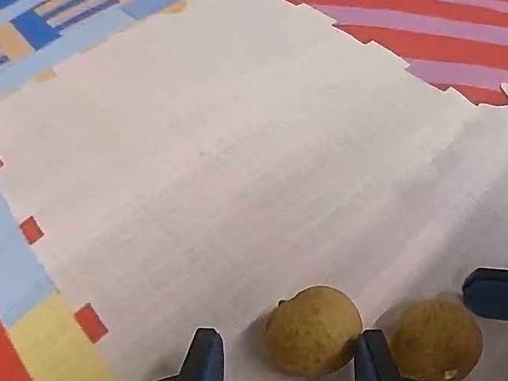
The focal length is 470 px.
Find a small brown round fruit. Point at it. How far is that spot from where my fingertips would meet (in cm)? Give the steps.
Where the fingertips would meet: at (287, 346), depth ~ 13.1 cm
Small brown round fruit: at (312, 330), depth ~ 12.2 cm
Forward = object depth - fingertip depth = 12.2 - 13.1 = -0.9 cm
Right of the fingertips ~ 0.7 cm
Down from the fingertips ~ -0.7 cm
Straight-line distance = sqrt(forward**2 + right**2 + down**2) = sqrt((-0.9)**2 + 0.7**2 + (-0.7)**2) = 1.3 cm
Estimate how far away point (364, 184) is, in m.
0.178
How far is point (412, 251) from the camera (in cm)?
16.2
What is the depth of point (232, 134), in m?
0.190
